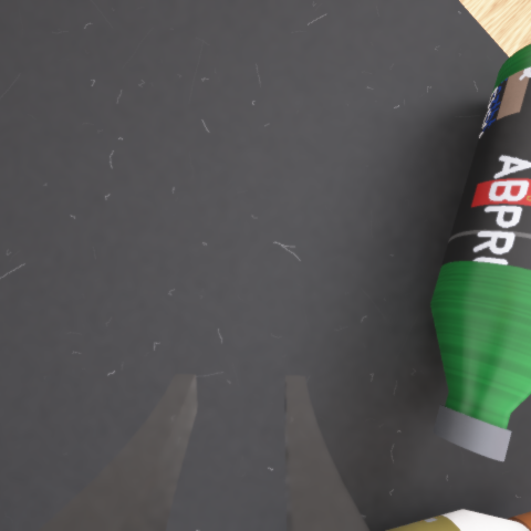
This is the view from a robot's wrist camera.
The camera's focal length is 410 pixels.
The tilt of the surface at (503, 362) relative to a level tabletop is 35 deg.
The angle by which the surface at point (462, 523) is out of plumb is 6 deg.
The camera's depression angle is 80 deg.
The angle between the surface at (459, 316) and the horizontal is 72 deg.
